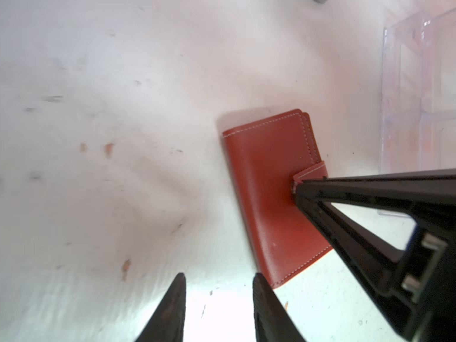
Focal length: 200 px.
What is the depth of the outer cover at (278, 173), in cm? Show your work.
Actual span ≈ 10.8 cm
Endpoints: (264, 119), (305, 268)
Span in pixels = √((305 − 264)² + (268 − 119)²) = 155 px
Distance = focal length × actual span / span in pixels = 200 × 10.8 / 155 = 13.9 cm
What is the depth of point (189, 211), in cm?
12.8
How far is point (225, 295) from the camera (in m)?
0.134
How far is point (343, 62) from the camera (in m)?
0.193
